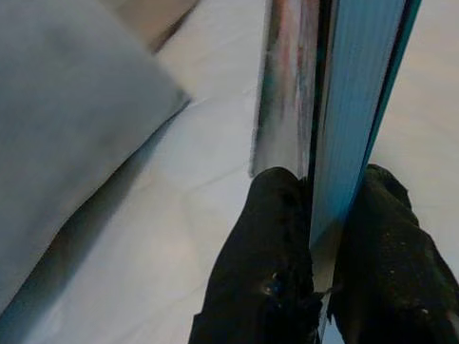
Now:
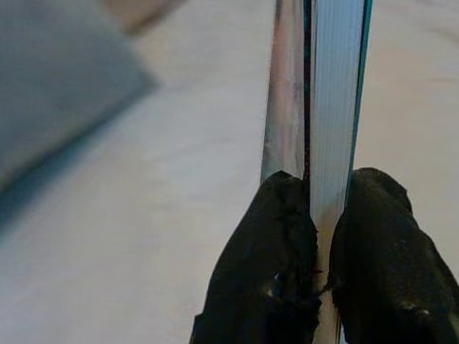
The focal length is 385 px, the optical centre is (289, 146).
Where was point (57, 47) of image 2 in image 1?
[89, 81]
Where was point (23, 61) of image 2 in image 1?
[59, 102]
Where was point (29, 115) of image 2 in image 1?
[74, 155]
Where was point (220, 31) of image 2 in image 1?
[244, 32]
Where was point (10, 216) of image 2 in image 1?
[73, 258]
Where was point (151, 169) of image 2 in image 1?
[200, 192]
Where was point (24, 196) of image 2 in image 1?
[81, 235]
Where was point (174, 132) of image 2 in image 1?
[216, 148]
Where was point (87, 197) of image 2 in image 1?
[143, 229]
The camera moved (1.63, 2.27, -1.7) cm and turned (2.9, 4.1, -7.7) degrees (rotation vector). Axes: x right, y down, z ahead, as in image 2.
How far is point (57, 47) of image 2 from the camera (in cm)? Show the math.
Same point in image 1: (89, 81)
Lens distortion: small
Without the rotation = (89, 81) rotated by (-2.9, -4.1, 7.7) degrees = (64, 70)
Shift in y = 70 − 47 = 23 px
Pixels from centre = 70 − 146 = -76 px
Depth = (focal length × move down − pixels from centre × move ahead) / shift = (385 × 2.27 − (-76) × (-1.7)) / 23 = (873.95 − 129.2) / 23 = 744.75 / 23 = 32.4 cm
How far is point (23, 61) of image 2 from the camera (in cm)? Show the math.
Same point in image 1: (59, 102)
Lens distortion: small
Without the rotation = (59, 102) rotated by (-2.9, -4.1, 7.7) degrees = (29, 87)
Shift in y = 87 − 61 = 26 px
Pixels from centre = 87 − 146 = -59 px
Depth = (focal length × move down − pixels from centre × move ahead) / shift = (385 × 2.27 − (-59) × (-1.7)) / 26 = (873.95 − 100.3) / 26 = 773.65 / 26 = 29.8 cm
